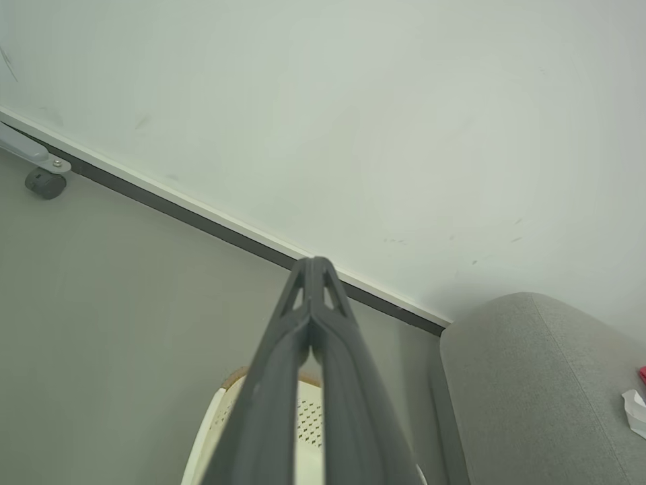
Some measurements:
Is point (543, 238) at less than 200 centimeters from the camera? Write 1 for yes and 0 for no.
1
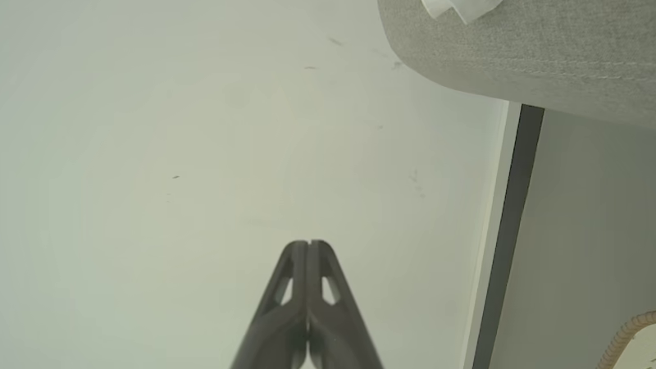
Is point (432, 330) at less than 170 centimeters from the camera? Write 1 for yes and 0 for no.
1
